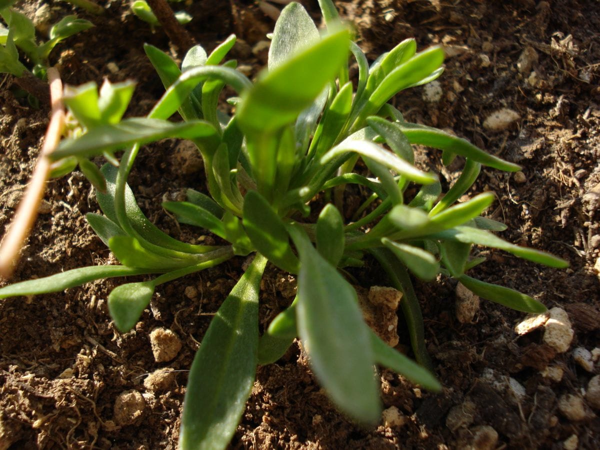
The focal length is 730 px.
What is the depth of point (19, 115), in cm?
19.4
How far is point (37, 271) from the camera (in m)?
0.174
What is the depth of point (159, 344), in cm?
16.5
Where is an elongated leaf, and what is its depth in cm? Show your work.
Pixel: (335, 333)
Endpoints: (299, 229), (366, 422)
Apparent span = √((366 - 299)² + (422 - 229)²) = 204 px
Physical span ≈ 3.4 cm
Depth = focal length · physical span / apparent span = 730 · 3.4 / 204 = 12.2 cm
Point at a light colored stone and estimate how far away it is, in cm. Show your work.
Pixel: (558, 330)
Endpoints: (557, 307), (559, 353)
Apparent span = √((559 - 557)² + (353 - 307)²) = 46 px
Physical span ≈ 1.0 cm
Depth = focal length · physical span / apparent span = 730 · 1.0 / 46 = 15.9 cm
